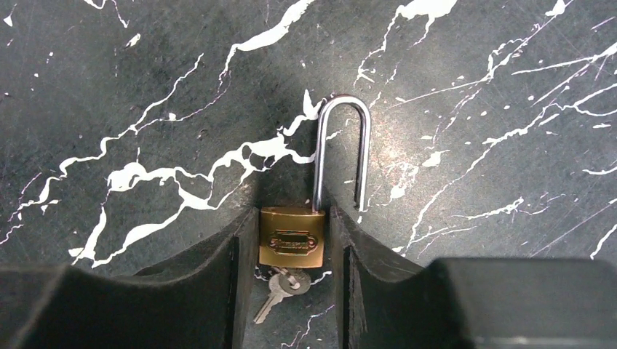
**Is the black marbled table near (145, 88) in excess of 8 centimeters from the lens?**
Yes.

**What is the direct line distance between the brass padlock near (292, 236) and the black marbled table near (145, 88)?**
Approx. 9.6 centimeters.

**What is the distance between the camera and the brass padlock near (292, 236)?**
Approx. 14.3 centimeters.

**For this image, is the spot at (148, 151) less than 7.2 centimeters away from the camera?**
No.

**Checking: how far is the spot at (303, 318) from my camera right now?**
Approx. 16.4 centimeters.

